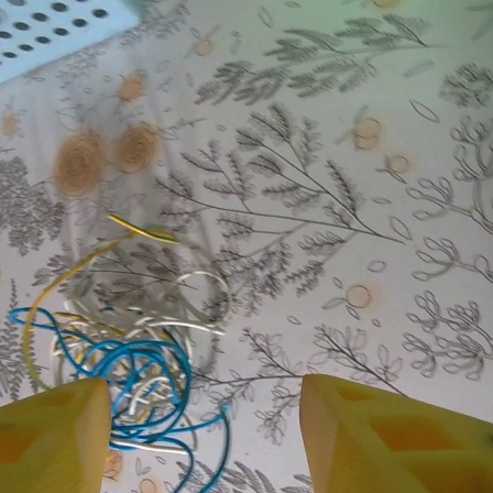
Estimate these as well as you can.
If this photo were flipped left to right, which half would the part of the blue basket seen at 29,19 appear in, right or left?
Right
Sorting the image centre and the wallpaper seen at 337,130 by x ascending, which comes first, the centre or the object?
The centre
